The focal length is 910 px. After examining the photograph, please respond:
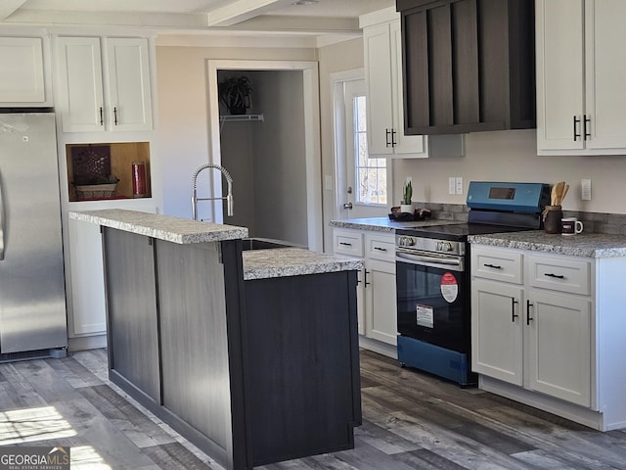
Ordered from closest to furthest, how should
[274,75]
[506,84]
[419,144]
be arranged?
[506,84]
[419,144]
[274,75]

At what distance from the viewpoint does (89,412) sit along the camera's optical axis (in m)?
4.89

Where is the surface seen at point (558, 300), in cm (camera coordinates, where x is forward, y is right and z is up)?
(437, 118, -31)

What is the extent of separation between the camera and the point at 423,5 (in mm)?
5617

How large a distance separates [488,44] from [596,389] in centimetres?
204

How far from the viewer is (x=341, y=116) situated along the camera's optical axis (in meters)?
7.77

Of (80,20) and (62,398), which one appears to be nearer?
(62,398)

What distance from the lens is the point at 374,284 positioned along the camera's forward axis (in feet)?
19.6

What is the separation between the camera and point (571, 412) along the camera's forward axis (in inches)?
175

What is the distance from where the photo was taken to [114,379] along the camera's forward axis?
18.1ft

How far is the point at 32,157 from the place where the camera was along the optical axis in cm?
623

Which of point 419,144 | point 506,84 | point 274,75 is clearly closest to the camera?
point 506,84

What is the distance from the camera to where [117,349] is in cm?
548

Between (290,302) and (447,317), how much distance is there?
1.49 m

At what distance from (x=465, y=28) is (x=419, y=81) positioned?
56cm

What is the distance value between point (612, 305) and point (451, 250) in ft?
3.60

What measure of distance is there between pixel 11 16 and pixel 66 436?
3045mm

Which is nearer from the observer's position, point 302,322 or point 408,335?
point 302,322

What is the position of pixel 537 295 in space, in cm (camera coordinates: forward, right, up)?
(450, 111, -30)

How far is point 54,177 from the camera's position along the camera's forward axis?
6.32 metres

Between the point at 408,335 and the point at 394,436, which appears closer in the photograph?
the point at 394,436

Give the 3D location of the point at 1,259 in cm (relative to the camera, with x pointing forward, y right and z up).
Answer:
(619, -212, -17)

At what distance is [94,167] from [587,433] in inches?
163
